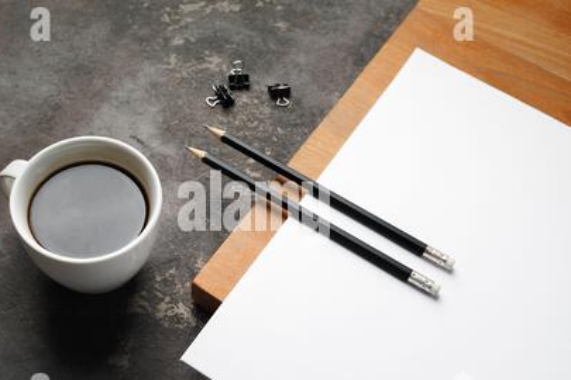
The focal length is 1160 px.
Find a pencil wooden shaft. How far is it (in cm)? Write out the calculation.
Position in the image: (315, 221)
Edge pixels: (205, 156), (408, 277)
Apparent size = sqrt((408 - 205)^2 + (277 - 156)^2) = 236 px
Actual size: about 14.5 cm
Depth = focal length * actual size / apparent size = 1160 * 14.5 / 236 = 71.3 cm
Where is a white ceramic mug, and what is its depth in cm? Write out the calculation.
Position in the image: (83, 266)
Edge pixels: (50, 145), (120, 285)
Apparent size = sqrt((120 - 50)^2 + (285 - 145)^2) = 157 px
Actual size: about 9.3 cm
Depth = focal length * actual size / apparent size = 1160 * 9.3 / 157 = 68.7 cm
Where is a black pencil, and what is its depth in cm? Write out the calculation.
Position in the image: (340, 201)
Edge pixels: (205, 125), (453, 266)
Apparent size = sqrt((453 - 205)^2 + (266 - 125)^2) = 285 px
Actual size: about 17.7 cm
Depth = focal length * actual size / apparent size = 1160 * 17.7 / 285 = 72.0 cm
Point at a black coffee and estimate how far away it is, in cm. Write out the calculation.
Position in the image: (88, 210)
Edge pixels: (30, 220), (147, 200)
Apparent size = sqrt((147 - 30)^2 + (220 - 200)^2) = 119 px
Actual size: about 7.1 cm
Depth = focal length * actual size / apparent size = 1160 * 7.1 / 119 = 69.2 cm
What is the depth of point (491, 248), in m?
0.722
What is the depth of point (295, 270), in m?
0.711
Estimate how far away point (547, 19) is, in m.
0.791
